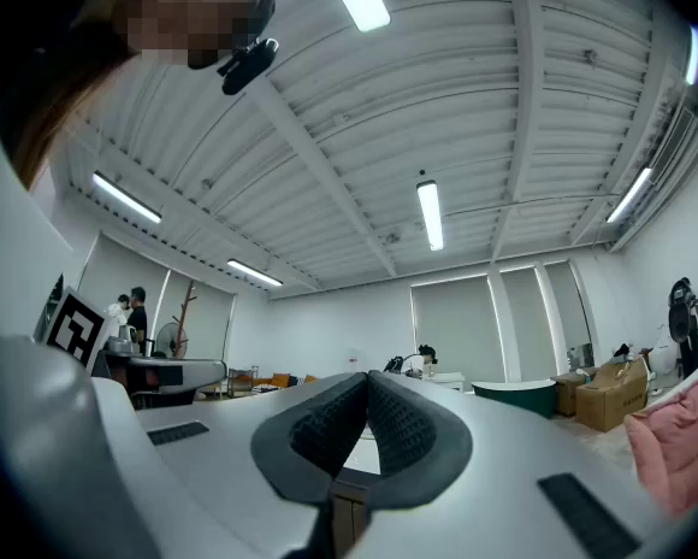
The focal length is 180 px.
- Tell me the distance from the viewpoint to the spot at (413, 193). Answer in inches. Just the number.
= 88.4
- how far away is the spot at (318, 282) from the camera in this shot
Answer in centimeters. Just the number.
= 510.8
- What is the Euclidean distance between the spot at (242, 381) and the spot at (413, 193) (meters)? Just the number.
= 5.974
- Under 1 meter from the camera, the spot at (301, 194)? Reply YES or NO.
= NO
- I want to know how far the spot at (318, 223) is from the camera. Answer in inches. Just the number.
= 115.3
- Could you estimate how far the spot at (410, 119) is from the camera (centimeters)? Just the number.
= 138.9
